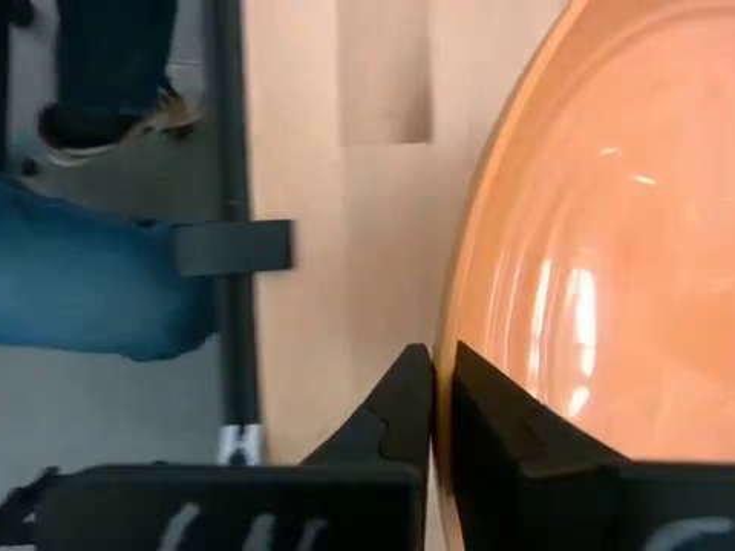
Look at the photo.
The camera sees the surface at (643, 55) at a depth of 115 mm.
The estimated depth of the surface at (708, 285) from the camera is 126 mm.
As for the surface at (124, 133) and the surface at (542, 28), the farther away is the surface at (124, 133).
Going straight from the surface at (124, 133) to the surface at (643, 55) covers 911 mm.
